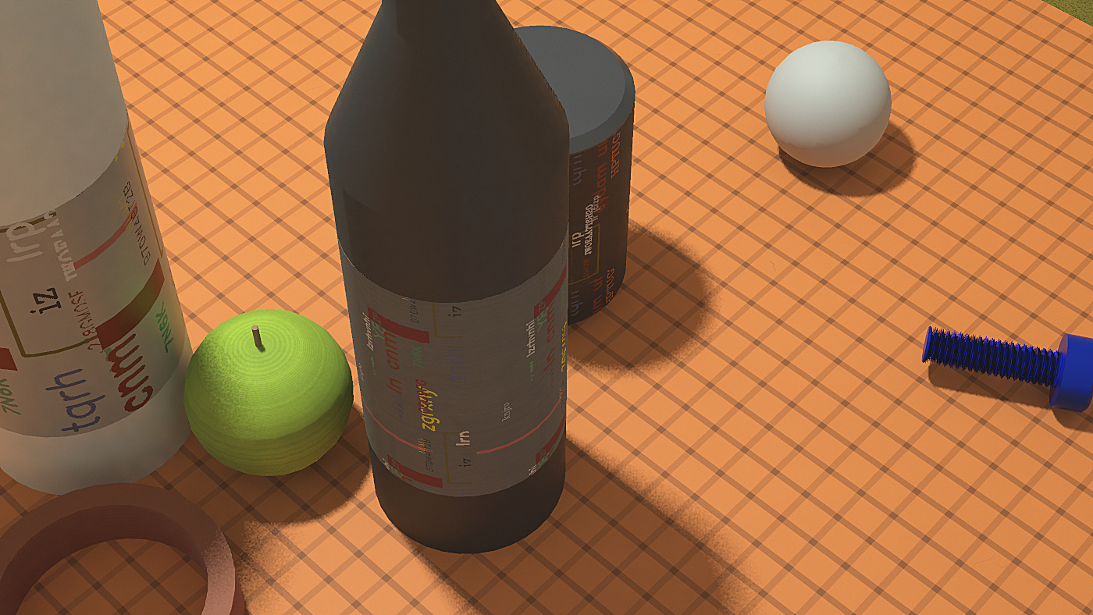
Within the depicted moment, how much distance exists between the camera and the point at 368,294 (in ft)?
1.73

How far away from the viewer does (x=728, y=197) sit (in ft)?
2.45

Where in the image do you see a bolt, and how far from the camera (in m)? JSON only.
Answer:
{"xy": [1022, 363], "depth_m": 0.662}

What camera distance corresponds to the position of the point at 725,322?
70.1 cm

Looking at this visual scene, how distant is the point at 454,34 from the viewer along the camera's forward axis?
0.46m

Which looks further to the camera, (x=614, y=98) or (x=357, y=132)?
(x=614, y=98)

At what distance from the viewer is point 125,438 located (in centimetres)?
62.9

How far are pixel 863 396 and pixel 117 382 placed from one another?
29.6 centimetres

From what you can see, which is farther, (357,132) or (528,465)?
(528,465)

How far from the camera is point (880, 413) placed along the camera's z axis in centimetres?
67.0

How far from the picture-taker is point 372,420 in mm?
590

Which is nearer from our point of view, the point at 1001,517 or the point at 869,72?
the point at 1001,517

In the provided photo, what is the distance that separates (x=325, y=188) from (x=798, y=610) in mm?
291

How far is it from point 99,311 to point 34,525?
0.302 ft

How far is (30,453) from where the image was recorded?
626 mm

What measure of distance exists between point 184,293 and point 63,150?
19.6cm

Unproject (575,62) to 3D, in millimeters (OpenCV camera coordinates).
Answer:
(11, -96, 642)

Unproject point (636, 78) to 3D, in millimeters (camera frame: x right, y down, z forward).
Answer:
(44, -111, 798)
